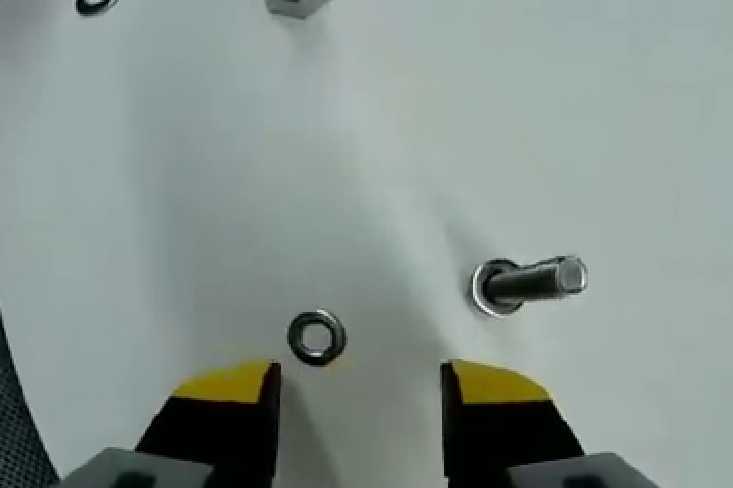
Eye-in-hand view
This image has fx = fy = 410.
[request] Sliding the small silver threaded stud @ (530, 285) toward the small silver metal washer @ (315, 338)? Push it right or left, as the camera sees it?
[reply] left
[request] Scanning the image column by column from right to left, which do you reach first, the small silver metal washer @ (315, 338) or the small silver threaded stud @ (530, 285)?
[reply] the small silver threaded stud
